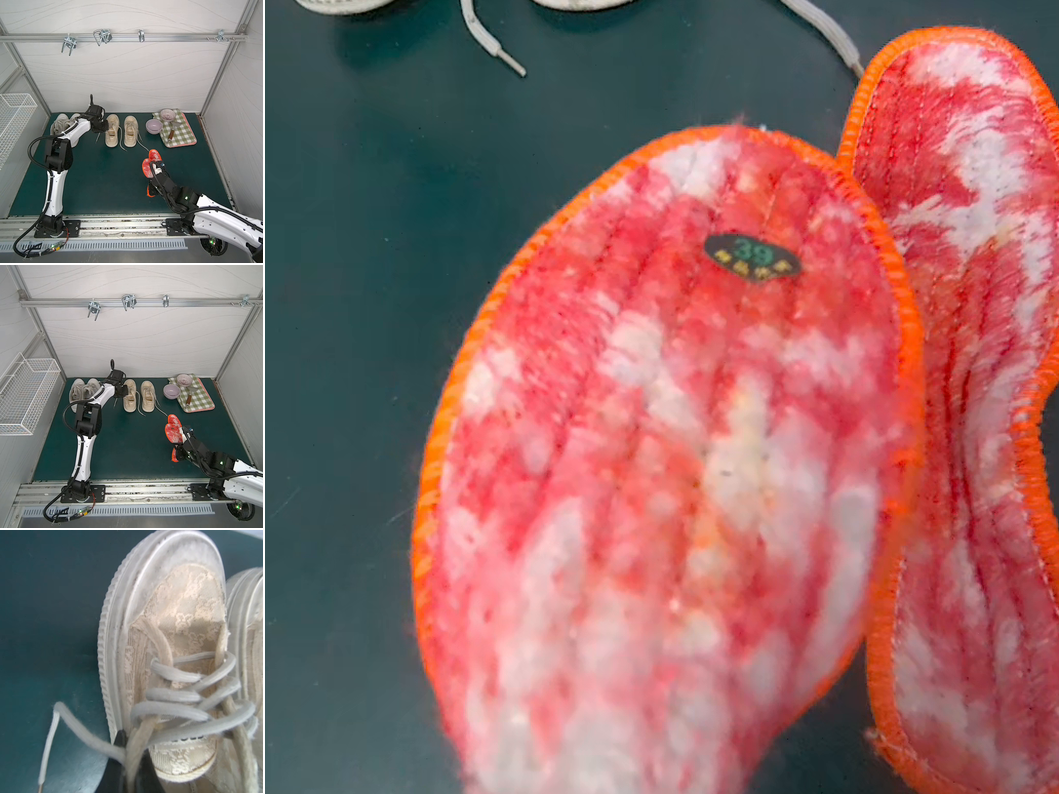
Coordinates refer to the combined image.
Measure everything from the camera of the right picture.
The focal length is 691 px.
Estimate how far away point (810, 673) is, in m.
0.077
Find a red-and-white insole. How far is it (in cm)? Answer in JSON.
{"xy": [658, 497], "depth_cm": 7.6}
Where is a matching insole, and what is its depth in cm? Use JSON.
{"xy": [984, 476], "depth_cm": 19.4}
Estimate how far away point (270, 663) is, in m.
0.250
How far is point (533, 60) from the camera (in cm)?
31.4
